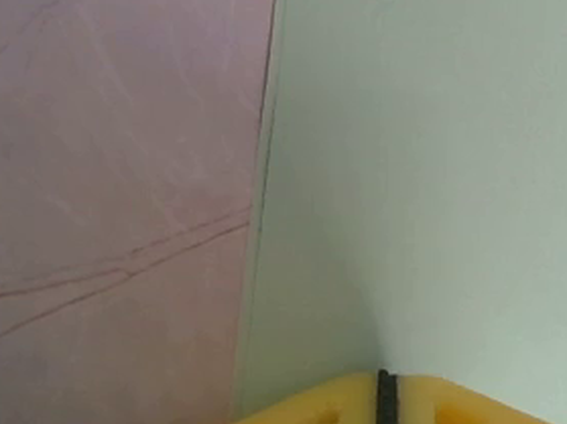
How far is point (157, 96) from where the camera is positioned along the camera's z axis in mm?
71

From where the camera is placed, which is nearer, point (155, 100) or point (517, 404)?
point (155, 100)

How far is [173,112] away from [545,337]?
0.219ft

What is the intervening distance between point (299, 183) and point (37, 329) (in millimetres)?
27

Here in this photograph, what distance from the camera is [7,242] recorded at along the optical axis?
6.8 centimetres

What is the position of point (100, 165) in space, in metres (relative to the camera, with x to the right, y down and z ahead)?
(-0.015, -0.004, 0.070)

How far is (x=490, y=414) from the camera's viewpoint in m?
0.080

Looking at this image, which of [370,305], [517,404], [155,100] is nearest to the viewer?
[155,100]

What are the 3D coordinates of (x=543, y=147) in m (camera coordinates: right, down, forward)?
(0.033, -0.008, 0.099)

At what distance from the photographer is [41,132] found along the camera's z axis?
6.7 cm

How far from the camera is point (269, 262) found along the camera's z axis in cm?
8.3

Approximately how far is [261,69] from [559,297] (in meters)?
0.060

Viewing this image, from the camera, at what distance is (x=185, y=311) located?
79 millimetres

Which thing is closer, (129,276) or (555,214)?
(129,276)

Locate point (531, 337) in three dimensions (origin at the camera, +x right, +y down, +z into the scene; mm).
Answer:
(34, 17, 110)

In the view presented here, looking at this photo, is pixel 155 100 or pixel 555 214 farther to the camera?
pixel 555 214

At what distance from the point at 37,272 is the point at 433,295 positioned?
47 mm

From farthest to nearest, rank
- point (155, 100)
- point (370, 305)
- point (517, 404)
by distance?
1. point (517, 404)
2. point (370, 305)
3. point (155, 100)

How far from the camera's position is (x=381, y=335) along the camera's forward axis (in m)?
0.094

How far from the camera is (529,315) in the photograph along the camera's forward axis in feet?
0.354

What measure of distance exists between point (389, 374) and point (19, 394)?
1.54 inches

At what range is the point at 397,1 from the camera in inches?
3.16
